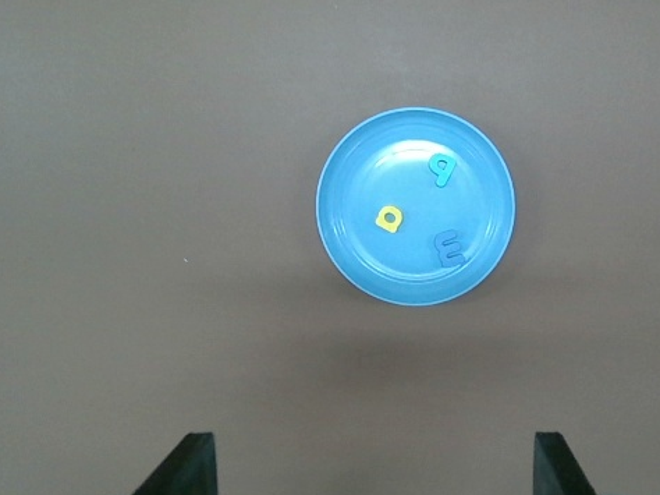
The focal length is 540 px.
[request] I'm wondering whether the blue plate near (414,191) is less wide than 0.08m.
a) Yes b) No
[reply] b
